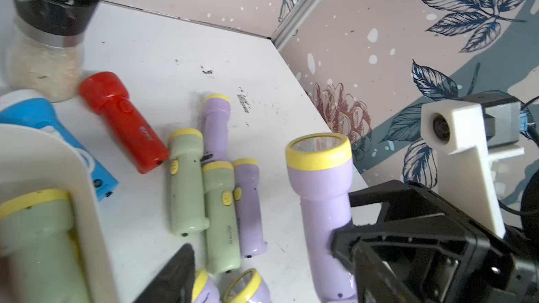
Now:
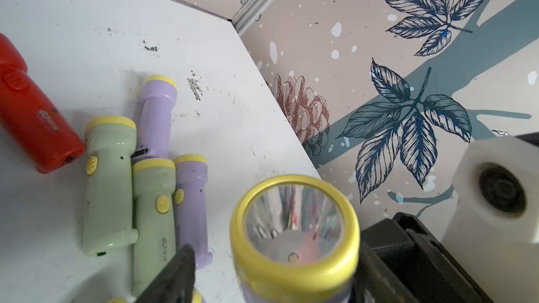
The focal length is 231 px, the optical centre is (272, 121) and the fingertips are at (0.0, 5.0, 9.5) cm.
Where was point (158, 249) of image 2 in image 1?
[225, 234]
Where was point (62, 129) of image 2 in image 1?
[154, 140]
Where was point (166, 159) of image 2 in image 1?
[226, 161]
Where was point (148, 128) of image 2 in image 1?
[211, 138]
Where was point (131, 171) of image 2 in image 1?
[201, 172]
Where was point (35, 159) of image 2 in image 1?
[138, 162]
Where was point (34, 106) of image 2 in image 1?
[136, 123]
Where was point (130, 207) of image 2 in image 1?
[203, 200]
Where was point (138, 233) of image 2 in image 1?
[209, 220]
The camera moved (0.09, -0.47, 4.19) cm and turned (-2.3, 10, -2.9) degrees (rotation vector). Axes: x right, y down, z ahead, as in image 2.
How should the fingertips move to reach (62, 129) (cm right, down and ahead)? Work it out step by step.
Match in image 1: (154, 140)
Lens distortion: small
Without the rotation = (154, 140) rotated by (2.3, -10, 2.9) degrees = (97, 125)
Disparity in x = 97 − 62 = 35 px
Pixels from centre = 97 − 272 = -175 px
Depth = (focal length × move right − pixels from centre × move ahead) / disparity = (231 × 0.09 − (-175) × 4.19) / 35 = (20.79 − (-733.25)) / 35 = 754.04 / 35 = 21.5 cm
Right of the camera ≈ -19.7 cm
Down from the camera ≈ 0.7 cm
Offset = (right, down, depth) − fingertips = (-19.7, 0.7, 21.5) − (0.0, 5.0, 9.5) = (-19.7, -4.3, 12.0) cm
Would the fingertips close on that exact spot? no
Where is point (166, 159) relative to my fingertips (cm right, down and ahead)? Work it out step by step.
Match in image 1: (226, 161)
Lens distortion: small
Without the rotation = (226, 161) rotated by (2.3, -10, 2.9) degrees = (181, 150)
Disparity in x = 181 − 166 = 15 px
Pixels from centre = 181 − 272 = -91 px
Depth = (focal length × move right − pixels from centre × move ahead) / disparity = (231 × 0.09 − (-91) × 4.19) / 15 = (20.79 − (-381.29)) / 15 = 402.08 / 15 = 26.8 cm
Right of the camera ≈ -12.3 cm
Down from the camera ≈ 4.1 cm
Offset = (right, down, depth) − fingertips = (-12.3, 4.1, 26.8) − (0.0, 5.0, 9.5) = (-12.3, -0.9, 17.3) cm
Would the fingertips close on that exact spot? no
